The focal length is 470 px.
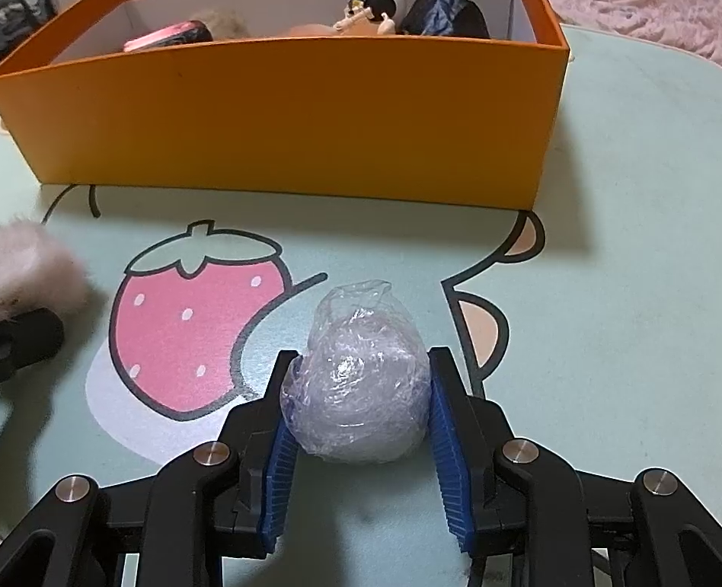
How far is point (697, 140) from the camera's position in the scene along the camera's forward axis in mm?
187

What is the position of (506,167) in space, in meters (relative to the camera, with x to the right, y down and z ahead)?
(0.048, -0.041, 0.145)

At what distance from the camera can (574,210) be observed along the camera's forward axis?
0.17 metres

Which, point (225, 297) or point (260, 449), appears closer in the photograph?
point (260, 449)

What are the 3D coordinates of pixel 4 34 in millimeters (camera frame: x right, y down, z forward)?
(-1282, -870, 1109)

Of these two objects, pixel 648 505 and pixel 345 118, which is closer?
pixel 648 505

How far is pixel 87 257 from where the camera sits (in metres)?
0.17

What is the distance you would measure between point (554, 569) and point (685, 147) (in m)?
0.22

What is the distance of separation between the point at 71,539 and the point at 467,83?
0.14 meters

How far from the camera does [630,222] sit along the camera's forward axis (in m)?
0.16

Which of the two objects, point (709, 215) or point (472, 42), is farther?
point (709, 215)

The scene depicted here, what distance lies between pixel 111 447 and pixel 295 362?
0.07 m

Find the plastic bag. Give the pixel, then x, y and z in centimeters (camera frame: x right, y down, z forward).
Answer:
(358,395), at (-0.1, 2.2, 10.1)

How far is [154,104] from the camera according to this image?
0.477ft

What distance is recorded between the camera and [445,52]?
0.11 m

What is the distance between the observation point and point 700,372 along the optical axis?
0.400 feet

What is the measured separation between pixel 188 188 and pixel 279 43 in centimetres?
8.9

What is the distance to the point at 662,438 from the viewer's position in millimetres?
113
